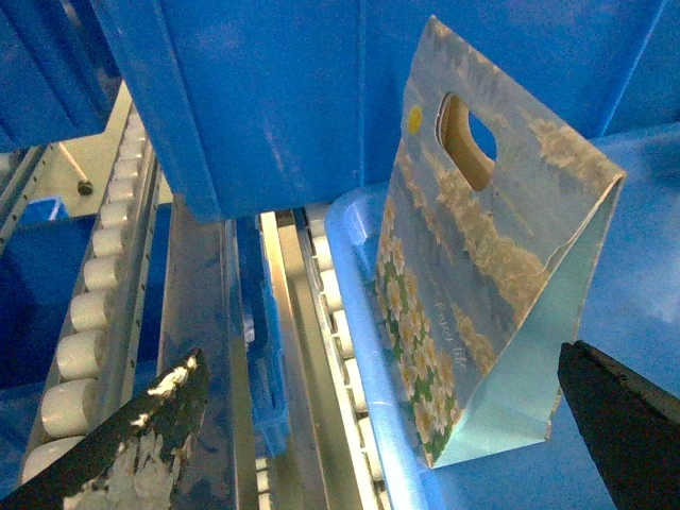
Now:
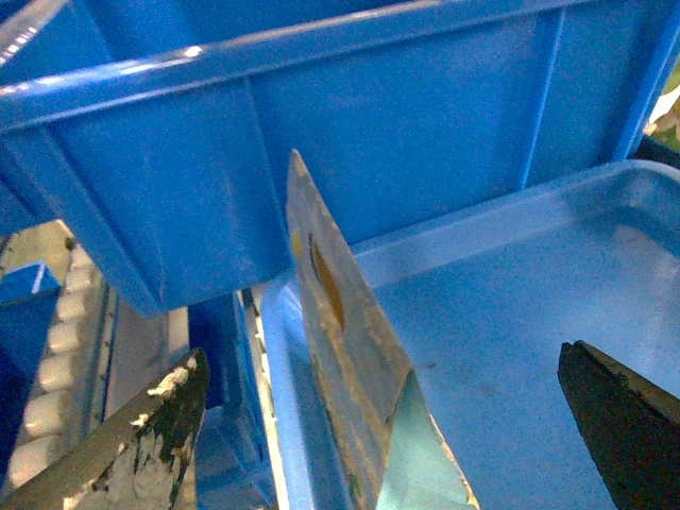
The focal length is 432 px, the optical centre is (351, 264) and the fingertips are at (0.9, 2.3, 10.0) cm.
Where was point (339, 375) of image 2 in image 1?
[456, 250]
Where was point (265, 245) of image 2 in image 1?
[321, 170]
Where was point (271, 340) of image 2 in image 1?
[338, 258]
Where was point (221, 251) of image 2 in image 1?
[281, 171]
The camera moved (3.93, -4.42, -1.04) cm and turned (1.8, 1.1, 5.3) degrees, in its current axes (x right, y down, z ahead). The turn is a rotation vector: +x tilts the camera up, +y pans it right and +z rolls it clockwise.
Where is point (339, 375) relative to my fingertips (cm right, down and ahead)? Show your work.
Same point in image 1: (456, 250)
Lens distortion: small
Corrected for the turn = (456, 250) rotated by (-1.8, -1.1, -5.3) degrees = (446, 254)
Disparity in y = 254 - 375 = -121 px
Pixels from centre = 254 - 264 = -10 px
Depth = (focal length * move down - pixels from centre * move ahead) / disparity = (432 * (-4.42) - (-10) * (-1.04)) / (-121) = (-1909.44 - 10.4) / (-121) = -1919.84 / (-121) = 15.9 cm
Right of the camera = (x - centre x) * depth / focal length = (339 - 351) * 15.9 / 432 = -0.4 cm
Down from the camera = (y - centre y) * depth / focal length = (375 - 264) * 15.9 / 432 = 4.1 cm
Offset = (right, down, depth) - fingertips = (-0.4, 4.1, 15.9) - (0.9, 2.3, 10.0) = (-1.3, 1.8, 5.9) cm
Is that point where the fingertips would close? no
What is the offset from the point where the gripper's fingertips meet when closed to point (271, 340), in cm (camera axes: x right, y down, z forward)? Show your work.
Same point in image 1: (338, 258)
Lens distortion: small
Corrected for the turn = (338, 258) rotated by (-1.8, -1.1, -5.3) degrees = (330, 273)
Disparity in y = 273 - 340 = -67 px
Pixels from centre = 273 - 264 = 9 px
Depth = (focal length * move down - pixels from centre * move ahead) / disparity = (432 * (-4.42) - 9 * (-1.04)) / (-67) = (-1909.44 - (-9.36)) / (-67) = -1900.08 / (-67) = 28.4 cm
Right of the camera = (x - centre x) * depth / focal length = (271 - 351) * 28.4 / 432 = -5.3 cm
Down from the camera = (y - centre y) * depth / focal length = (340 - 264) * 28.4 / 432 = 5.0 cm
Offset = (right, down, depth) - fingertips = (-5.3, 5.0, 28.4) - (0.9, 2.3, 10.0) = (-6.2, 2.7, 18.4) cm
Is that point where the fingertips would close? no
